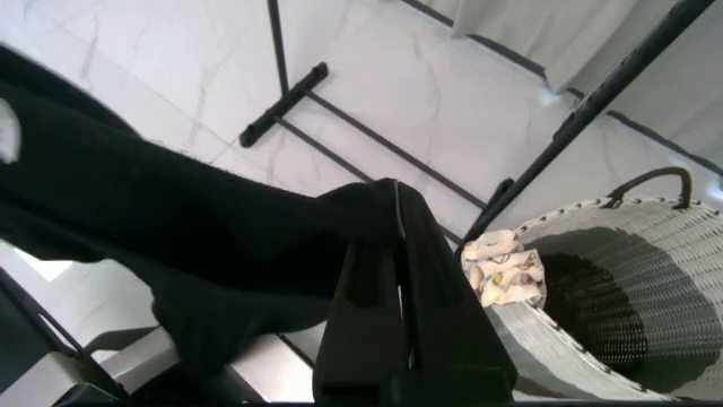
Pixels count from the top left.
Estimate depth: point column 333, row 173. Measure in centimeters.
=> 112.5 centimetres
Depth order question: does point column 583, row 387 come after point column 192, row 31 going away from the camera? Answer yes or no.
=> no
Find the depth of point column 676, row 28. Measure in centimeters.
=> 44.0 centimetres
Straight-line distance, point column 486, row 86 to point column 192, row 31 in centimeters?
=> 108.3 centimetres
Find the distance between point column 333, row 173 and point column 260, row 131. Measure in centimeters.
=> 26.4 centimetres
